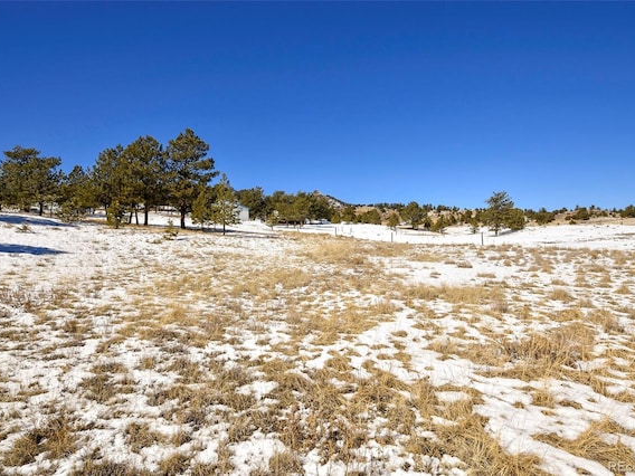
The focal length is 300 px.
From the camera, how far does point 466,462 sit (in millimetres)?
3588

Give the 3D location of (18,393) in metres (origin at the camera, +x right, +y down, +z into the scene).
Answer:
(-4.88, 2.55, 4.92)

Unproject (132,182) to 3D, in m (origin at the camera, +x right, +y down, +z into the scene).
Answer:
(-21.31, -6.33, 34.49)

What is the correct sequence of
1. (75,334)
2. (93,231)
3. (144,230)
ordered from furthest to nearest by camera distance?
(144,230) > (93,231) > (75,334)

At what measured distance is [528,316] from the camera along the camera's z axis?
29.9 feet

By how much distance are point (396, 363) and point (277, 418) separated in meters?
2.93

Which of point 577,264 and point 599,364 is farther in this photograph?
point 577,264

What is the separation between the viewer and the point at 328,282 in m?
14.7

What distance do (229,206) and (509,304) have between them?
3576 cm

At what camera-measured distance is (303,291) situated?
13144 millimetres

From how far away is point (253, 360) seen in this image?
6.40m

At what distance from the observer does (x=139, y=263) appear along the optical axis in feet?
58.2

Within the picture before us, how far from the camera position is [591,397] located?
4.93m

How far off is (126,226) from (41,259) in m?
25.6

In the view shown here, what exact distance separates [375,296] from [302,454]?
8730 mm

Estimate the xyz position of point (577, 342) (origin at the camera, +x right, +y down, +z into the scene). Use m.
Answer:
(6.19, 2.50, 6.92)

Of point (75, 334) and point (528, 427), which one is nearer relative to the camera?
point (528, 427)

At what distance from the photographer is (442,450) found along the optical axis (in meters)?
3.79

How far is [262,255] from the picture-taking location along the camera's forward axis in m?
24.4

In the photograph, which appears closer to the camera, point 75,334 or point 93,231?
point 75,334

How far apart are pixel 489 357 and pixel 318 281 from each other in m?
9.35

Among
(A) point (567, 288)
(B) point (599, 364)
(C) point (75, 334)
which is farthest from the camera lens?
(A) point (567, 288)

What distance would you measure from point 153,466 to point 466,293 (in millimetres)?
11295
